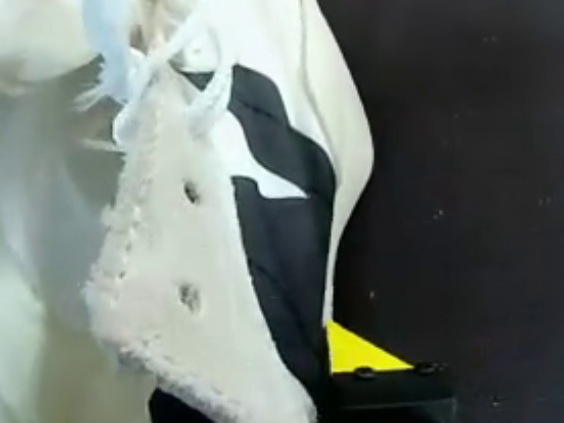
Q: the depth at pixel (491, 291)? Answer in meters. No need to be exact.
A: 0.14 m
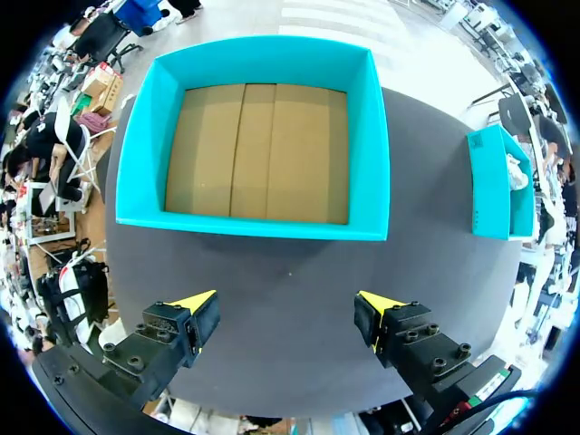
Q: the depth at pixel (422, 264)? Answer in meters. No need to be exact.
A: 0.36 m
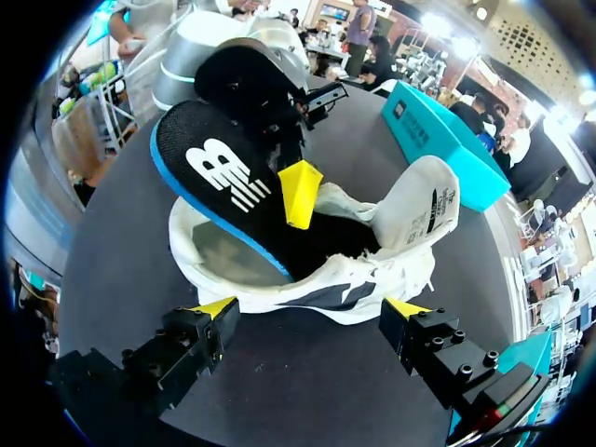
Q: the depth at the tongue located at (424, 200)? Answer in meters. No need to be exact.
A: 0.12 m
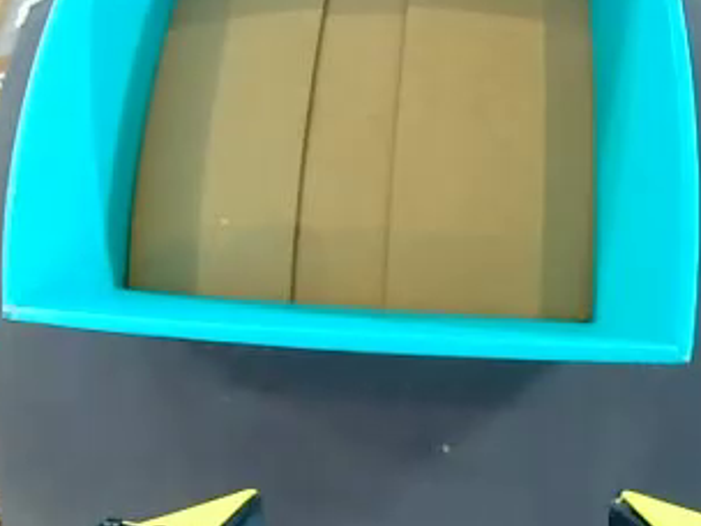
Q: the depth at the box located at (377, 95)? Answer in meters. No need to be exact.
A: 0.35 m
